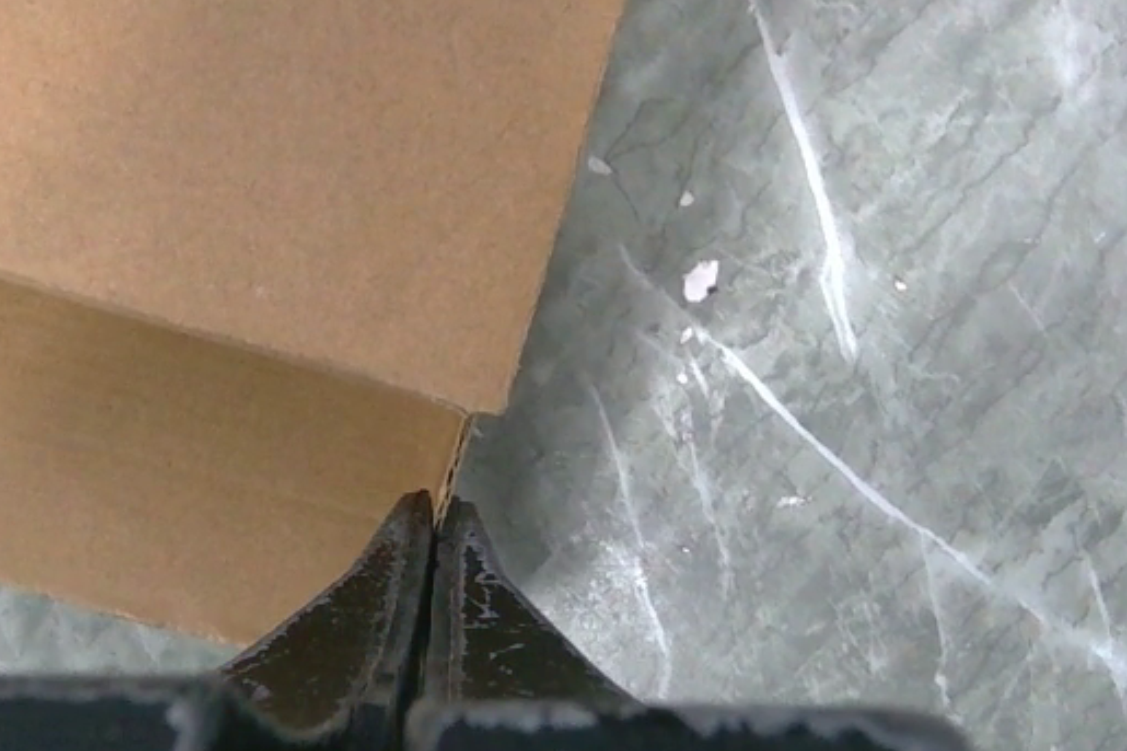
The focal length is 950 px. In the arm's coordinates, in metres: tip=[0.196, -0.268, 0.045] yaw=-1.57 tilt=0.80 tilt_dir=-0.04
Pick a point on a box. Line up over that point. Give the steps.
Box: at (68, 163)
Spot straight below the gripper: (442, 482)
Gap right in the image: about -0.045 m
Gap up in the image: about 0.049 m
Image right, in the arm's axes = (cos(yaw), sin(yaw)) = (cos(-1.57), sin(-1.57)) = (0.001, -1.000)
Image up, in the arm's axes = (-sin(yaw), cos(yaw)) = (1.000, 0.001)
Move = gap right * image right + gap up * image up = -0.045 * (0.001, -1.000) + 0.049 * (1.000, 0.001) = (0.049, 0.045) m
Target = tip + move = (0.196, -0.268) + (0.049, 0.045) = (0.245, -0.223) m
Length of the move = sqrt(0.049^2 + 0.045^2) = 0.067 m
Lined up before moving (within 0.02 m)? 0.067 >= 0.02, so no
